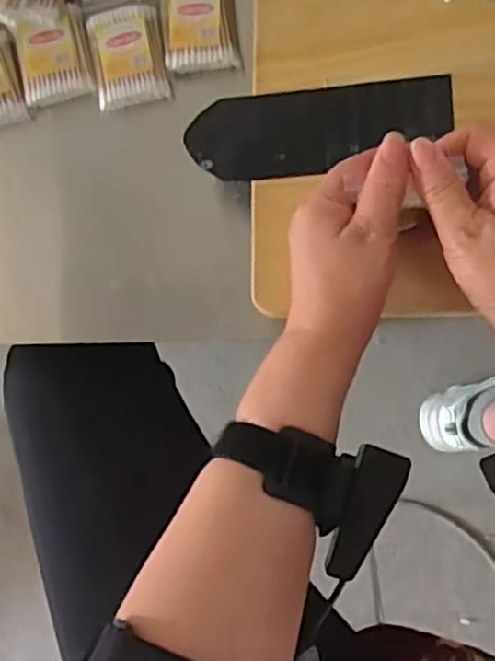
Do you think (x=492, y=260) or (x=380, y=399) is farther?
(x=380, y=399)

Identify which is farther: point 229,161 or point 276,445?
point 229,161

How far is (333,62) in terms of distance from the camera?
1.486 feet

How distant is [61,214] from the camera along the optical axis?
0.527 metres

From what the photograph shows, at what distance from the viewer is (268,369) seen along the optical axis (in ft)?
1.179

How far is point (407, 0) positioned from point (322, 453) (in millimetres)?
309

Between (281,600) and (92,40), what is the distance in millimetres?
430

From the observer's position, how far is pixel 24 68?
1.739 feet

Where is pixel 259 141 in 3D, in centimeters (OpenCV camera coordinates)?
(0.9, -13.0, 45.9)

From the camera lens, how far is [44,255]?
52.6 centimetres

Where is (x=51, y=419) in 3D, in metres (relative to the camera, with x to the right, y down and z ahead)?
(-0.148, 0.067, 0.519)

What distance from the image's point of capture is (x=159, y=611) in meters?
0.307

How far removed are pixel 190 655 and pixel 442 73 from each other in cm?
37.6

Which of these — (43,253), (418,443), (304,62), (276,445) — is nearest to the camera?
(276,445)

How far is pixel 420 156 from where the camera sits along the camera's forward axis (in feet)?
1.175

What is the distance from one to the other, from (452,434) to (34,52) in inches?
24.27

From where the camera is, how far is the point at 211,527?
32.5cm

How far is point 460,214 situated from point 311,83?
0.169 metres

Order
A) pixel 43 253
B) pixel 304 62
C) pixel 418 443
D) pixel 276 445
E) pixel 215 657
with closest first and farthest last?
pixel 215 657
pixel 276 445
pixel 304 62
pixel 43 253
pixel 418 443

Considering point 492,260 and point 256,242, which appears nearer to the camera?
point 492,260

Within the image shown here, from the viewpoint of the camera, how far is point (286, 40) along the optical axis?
455mm

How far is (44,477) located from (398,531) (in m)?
0.547

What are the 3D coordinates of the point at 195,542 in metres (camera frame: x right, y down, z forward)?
(-0.024, 0.100, 0.324)
